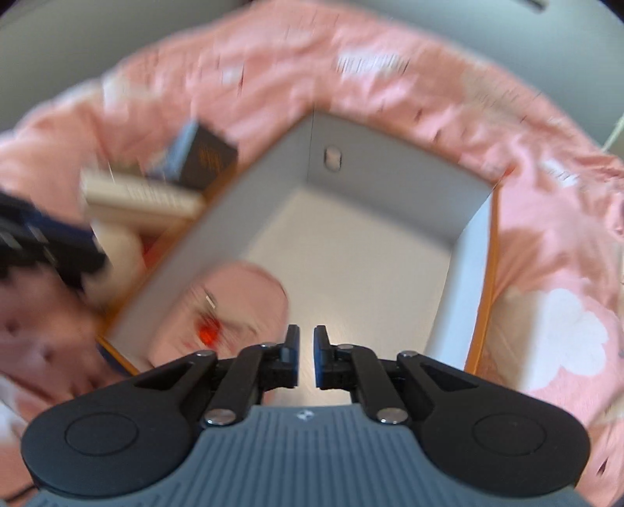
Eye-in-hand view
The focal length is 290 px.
Operator: does the camera sit more than 70 centimetres from the point at column 456, row 190
Write 1 for yes and 0 for no.
Robot: 0
Operator: Judging from the image, how far is the point at column 456, row 190 from the point at column 336, row 32? Reply in plain English.
Robot: From the point at column 456, row 190 to the point at column 336, row 32 it is 54.4 centimetres.
Operator: What's the camera's distance to the point at column 144, row 101? Reply in plain English.
Robot: From where the picture was taken, the point at column 144, row 101 is about 35.2 centimetres away.
Operator: How far does the point at column 339, row 197 lie from the point of view of this shot? Reply in plain English.
Robot: The point at column 339, row 197 appears at a camera distance of 35.4 centimetres.
Operator: Based on this photo, what's the distance between the point at column 144, row 101 and the point at column 410, row 123? Reply in plain English.
Robot: The distance from the point at column 144, row 101 to the point at column 410, row 123 is 43.4 centimetres.
